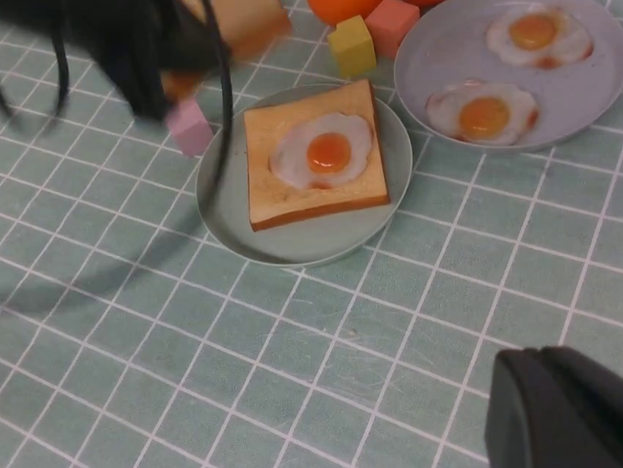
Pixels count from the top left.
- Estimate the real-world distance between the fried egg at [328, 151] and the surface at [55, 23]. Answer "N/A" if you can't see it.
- 26.2 centimetres
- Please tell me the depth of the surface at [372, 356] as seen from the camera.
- 49.8 centimetres
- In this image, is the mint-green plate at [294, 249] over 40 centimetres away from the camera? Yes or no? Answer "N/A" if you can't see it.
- yes
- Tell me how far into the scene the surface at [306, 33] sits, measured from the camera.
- 70.2 centimetres
